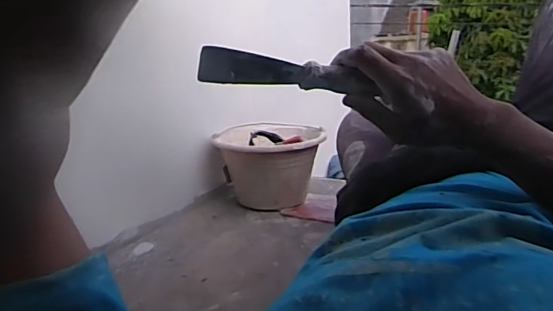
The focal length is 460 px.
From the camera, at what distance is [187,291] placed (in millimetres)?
698

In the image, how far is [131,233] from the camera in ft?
2.826

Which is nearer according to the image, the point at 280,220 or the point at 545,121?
the point at 545,121

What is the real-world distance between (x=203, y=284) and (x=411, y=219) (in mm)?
430

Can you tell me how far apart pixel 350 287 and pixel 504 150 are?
0.204m

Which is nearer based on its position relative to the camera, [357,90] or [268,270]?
[357,90]

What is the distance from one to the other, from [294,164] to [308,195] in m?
0.124

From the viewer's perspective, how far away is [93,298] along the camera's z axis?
25.4cm

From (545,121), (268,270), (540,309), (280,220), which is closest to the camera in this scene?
(540,309)

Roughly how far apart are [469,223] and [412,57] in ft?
0.506

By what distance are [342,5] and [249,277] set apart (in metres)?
1.318

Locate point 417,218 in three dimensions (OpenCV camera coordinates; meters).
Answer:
(0.116, 0.052, 0.380)

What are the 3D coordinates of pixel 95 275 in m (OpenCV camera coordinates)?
(-0.101, 0.067, 0.261)

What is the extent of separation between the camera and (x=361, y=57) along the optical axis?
1.349 ft

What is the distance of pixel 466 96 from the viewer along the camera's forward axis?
1.324ft

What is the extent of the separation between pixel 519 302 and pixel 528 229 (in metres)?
0.109

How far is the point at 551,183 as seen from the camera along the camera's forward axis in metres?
0.387

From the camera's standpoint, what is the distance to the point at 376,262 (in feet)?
1.037

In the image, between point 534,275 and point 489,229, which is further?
point 489,229

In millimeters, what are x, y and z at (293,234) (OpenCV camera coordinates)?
(32, 147, 867)

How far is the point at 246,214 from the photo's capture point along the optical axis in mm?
1001

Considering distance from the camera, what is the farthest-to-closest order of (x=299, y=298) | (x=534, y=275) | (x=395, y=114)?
(x=395, y=114) > (x=299, y=298) > (x=534, y=275)

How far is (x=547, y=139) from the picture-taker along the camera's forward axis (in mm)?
391
